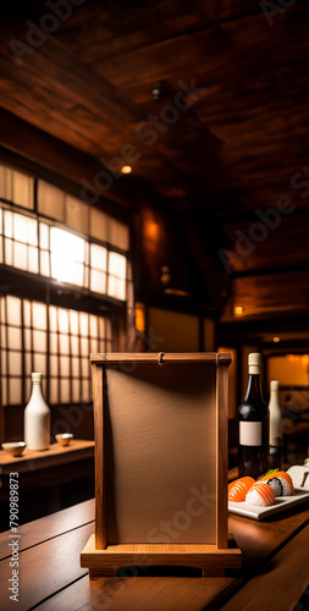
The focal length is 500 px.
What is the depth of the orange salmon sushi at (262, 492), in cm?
125.0
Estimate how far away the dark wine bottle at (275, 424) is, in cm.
164.8
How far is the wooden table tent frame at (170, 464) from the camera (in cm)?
87.6
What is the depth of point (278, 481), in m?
1.338
